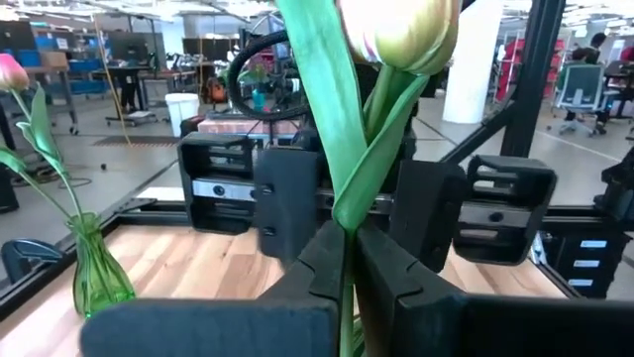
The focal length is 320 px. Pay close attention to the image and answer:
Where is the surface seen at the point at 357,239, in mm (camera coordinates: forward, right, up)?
(92, 11, -17)

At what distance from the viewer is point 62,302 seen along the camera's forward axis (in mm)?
416

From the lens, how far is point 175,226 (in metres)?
0.61

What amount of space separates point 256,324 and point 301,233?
11.7 cm

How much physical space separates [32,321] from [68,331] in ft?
0.19

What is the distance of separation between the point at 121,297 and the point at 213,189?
0.34m

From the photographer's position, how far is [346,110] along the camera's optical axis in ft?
0.32

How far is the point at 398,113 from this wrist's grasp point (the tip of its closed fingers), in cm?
4.4

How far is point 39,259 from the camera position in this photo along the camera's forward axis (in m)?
0.47

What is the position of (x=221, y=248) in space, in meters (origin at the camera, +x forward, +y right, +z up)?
(0.541, -0.165, -0.112)

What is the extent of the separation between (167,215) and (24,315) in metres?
0.25

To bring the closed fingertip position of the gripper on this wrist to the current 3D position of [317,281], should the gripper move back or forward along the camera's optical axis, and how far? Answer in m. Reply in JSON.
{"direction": "back", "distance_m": 0.044}

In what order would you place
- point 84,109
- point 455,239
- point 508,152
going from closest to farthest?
point 455,239 < point 508,152 < point 84,109

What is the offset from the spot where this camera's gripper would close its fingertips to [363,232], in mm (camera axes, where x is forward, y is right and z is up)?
(-16, 3, 4)

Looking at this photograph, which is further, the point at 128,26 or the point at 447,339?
the point at 128,26

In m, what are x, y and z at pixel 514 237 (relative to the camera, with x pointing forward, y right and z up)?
(0.163, 0.100, -0.028)

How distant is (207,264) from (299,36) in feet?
1.54

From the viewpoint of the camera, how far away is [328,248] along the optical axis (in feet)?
0.27

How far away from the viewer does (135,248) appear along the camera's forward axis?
537 millimetres

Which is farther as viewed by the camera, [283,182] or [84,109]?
[84,109]

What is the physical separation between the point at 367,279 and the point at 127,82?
5.38 m

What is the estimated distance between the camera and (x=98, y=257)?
15.13 inches

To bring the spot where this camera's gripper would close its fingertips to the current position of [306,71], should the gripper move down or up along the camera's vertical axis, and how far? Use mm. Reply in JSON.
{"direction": "up", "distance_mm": 53}

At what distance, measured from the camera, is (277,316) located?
0.04 metres

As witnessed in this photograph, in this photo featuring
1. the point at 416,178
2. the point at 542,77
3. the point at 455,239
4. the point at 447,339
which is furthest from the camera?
the point at 542,77

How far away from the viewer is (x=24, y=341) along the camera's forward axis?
0.36 m

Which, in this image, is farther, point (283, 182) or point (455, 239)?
point (455, 239)
